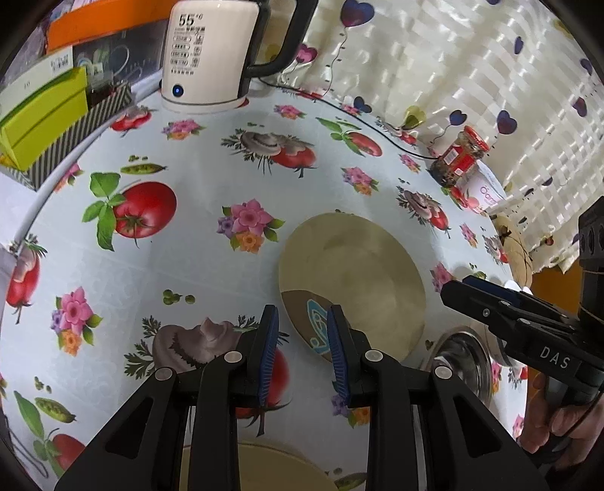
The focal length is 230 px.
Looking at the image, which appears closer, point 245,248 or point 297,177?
point 245,248

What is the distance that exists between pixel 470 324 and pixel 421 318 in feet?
0.412

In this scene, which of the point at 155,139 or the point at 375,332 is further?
the point at 155,139

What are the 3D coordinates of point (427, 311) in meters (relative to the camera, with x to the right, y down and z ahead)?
(0.141, 0.064, 0.224)

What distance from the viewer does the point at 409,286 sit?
21.3 cm

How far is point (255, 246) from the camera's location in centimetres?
19.6

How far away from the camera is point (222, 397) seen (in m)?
0.058

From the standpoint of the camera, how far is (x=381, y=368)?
7.0 centimetres

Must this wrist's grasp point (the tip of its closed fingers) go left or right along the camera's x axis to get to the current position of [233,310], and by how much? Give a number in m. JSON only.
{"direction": "left", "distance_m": 0.050}

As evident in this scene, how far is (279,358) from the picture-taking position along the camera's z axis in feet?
0.519

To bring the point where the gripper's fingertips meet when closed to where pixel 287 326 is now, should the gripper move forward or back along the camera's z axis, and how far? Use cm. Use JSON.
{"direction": "forward", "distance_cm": 4.2}

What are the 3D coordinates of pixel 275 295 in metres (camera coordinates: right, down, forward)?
(-0.020, 0.033, 0.181)

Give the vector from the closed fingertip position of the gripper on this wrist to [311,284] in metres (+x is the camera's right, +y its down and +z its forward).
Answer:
(0.009, -0.010, 0.052)

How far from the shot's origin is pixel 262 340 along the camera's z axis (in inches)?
3.55

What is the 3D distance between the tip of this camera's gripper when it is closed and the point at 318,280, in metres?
0.062

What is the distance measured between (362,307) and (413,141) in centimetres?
46.1

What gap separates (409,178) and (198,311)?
373mm

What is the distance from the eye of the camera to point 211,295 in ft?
0.538

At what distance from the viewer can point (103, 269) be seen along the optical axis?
139 millimetres

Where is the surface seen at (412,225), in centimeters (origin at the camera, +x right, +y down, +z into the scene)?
(15.0, -3.8, 28.6)

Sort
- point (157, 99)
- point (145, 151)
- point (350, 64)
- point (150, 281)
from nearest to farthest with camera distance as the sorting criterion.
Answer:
point (150, 281) → point (145, 151) → point (157, 99) → point (350, 64)

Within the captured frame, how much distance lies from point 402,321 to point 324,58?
0.453 meters

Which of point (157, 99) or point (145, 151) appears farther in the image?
point (157, 99)

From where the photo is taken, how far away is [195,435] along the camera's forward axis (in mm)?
42

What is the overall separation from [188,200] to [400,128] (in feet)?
1.614

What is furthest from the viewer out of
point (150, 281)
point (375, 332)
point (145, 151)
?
point (145, 151)

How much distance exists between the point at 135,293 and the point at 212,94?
0.898 ft
